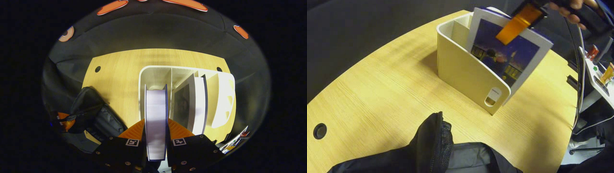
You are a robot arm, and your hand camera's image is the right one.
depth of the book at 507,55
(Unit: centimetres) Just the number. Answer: 33.1
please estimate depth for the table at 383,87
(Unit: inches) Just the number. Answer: 17.8
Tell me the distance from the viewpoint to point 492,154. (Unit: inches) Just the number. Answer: 14.0
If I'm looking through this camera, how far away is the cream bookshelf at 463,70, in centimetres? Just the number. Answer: 40.8
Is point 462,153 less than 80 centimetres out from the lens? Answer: Yes.
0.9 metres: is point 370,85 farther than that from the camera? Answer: No.
